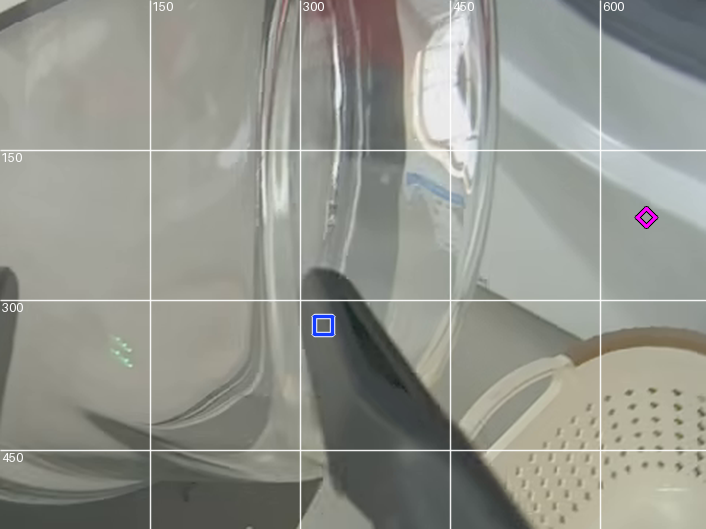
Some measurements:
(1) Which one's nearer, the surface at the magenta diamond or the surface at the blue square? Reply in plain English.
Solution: Weighing the surface at the magenta diamond against the surface at the blue square for camera distance, the nearer is the surface at the blue square.
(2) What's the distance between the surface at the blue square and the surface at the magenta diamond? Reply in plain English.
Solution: A straight line from the surface at the blue square to the surface at the magenta diamond would be 0.407 m long.
